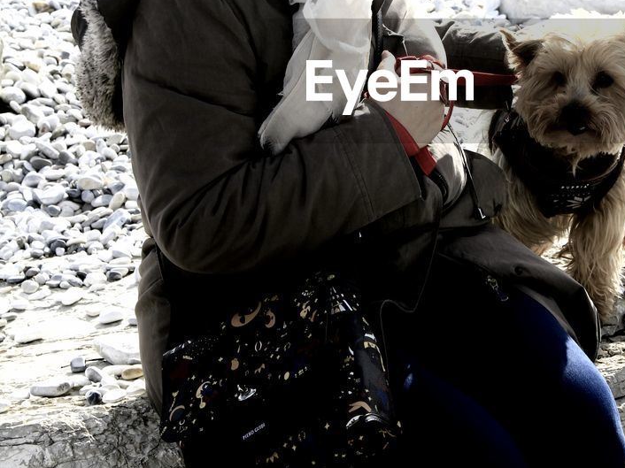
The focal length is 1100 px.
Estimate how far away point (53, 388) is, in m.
2.873
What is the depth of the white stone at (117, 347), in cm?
307.1
